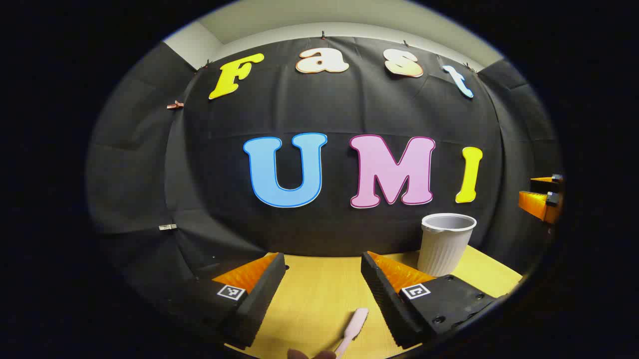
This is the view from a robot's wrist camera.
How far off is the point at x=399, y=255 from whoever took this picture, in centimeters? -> About 58.2cm.
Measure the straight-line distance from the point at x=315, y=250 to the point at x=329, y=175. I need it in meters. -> I get 0.343m.
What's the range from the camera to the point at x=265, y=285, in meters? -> Around 0.081m.
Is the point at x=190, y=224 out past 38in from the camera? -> No.
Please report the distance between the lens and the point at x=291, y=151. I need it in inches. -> That's 20.2in.
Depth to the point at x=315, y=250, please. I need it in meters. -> The depth is 0.589m.
